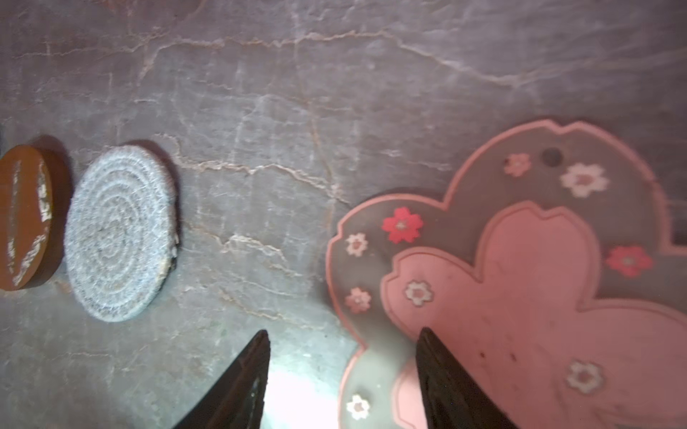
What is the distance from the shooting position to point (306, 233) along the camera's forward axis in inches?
4.71

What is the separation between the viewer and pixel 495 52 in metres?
0.098

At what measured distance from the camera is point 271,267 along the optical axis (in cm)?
12.5

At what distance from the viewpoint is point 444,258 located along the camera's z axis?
98mm

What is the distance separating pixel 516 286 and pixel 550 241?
19mm

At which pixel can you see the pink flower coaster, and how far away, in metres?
[521, 290], 0.089 metres

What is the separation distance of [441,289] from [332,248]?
49 millimetres

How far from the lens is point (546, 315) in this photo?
0.086m

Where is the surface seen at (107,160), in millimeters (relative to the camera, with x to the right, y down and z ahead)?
(-160, -32, 166)

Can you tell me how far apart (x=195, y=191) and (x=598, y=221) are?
0.617 ft

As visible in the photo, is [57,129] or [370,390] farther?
[57,129]

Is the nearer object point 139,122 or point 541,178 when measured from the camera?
point 541,178

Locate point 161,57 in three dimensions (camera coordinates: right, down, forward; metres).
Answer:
(-0.122, -0.098, 0.165)

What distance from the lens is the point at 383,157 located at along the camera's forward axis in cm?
11.0

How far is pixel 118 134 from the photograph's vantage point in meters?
0.174

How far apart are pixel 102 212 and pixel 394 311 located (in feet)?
0.655

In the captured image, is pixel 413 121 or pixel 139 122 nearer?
pixel 413 121

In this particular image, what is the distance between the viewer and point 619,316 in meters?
0.080
